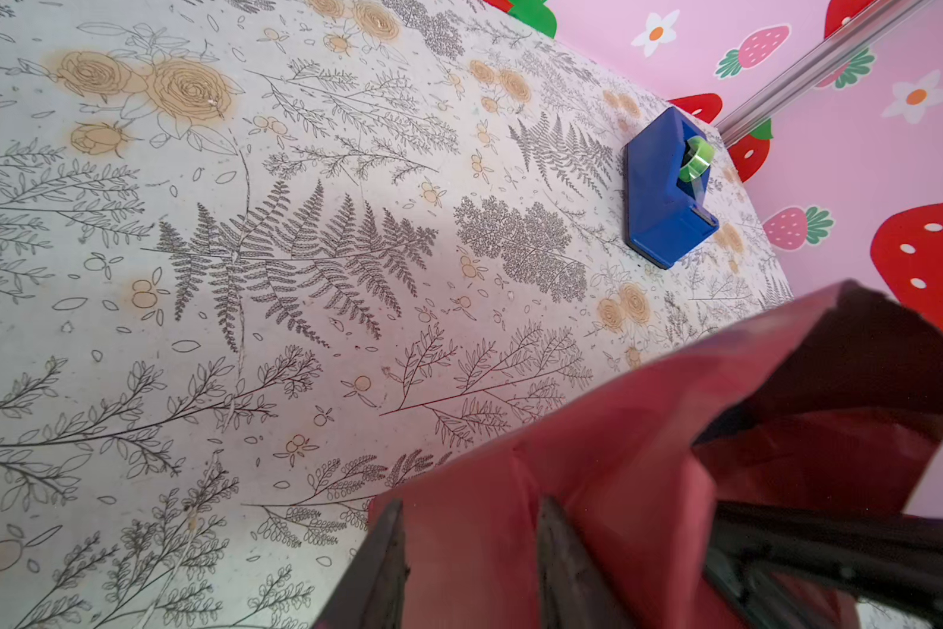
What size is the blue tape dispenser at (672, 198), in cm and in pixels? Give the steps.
True size ≈ 16.5 cm
Edge pixels: (672, 106), (672, 265)
Size in pixels = 265 - 106 = 159 px
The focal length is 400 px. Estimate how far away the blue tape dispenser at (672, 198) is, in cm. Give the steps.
Distance = focal length × true size / size in pixels = 400 × 16.5 / 159 = 41.5 cm
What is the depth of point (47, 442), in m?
0.151
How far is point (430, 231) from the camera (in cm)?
28.4
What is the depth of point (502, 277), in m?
0.303
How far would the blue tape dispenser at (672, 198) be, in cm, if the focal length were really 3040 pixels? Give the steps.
Distance = focal length × true size / size in pixels = 3040 × 16.5 / 159 = 315.5 cm
